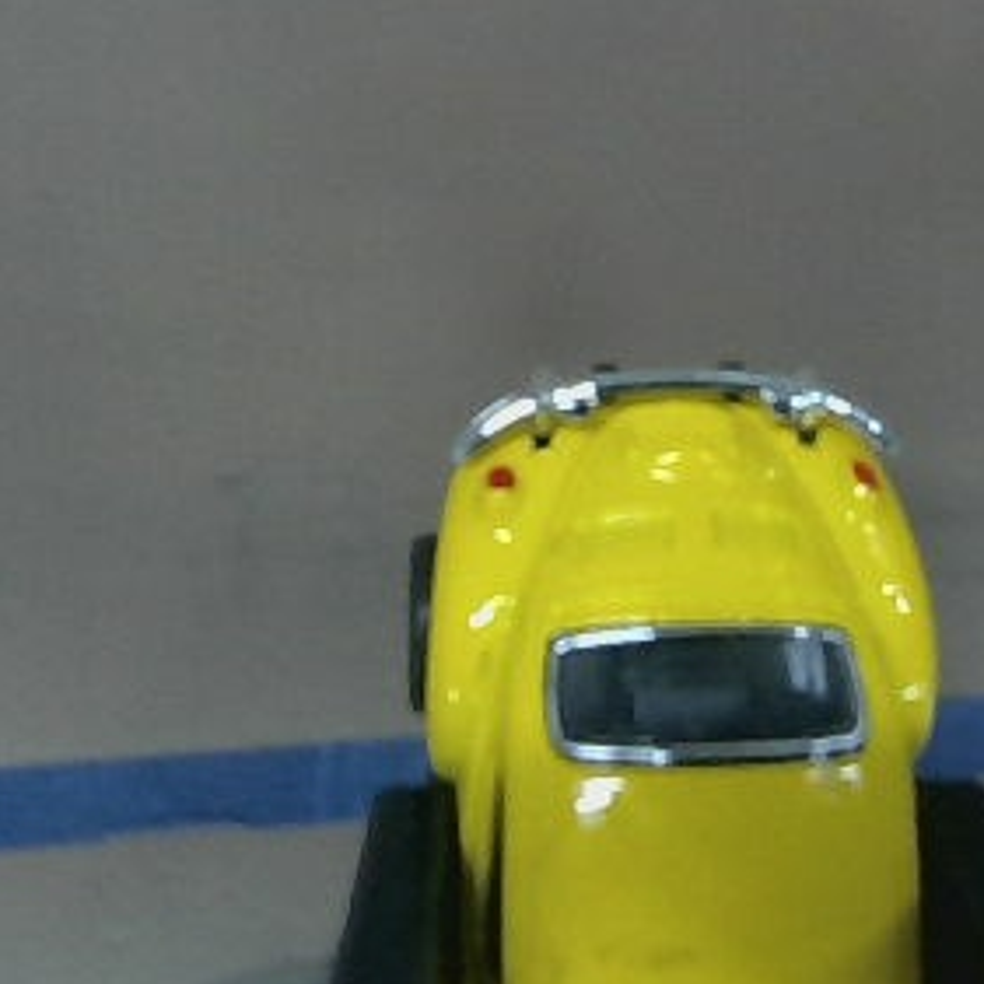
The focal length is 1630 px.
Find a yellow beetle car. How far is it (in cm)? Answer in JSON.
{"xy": [670, 597], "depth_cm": 13.7}
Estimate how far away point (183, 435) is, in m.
0.183
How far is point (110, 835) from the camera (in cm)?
18.8
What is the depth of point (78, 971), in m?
0.190
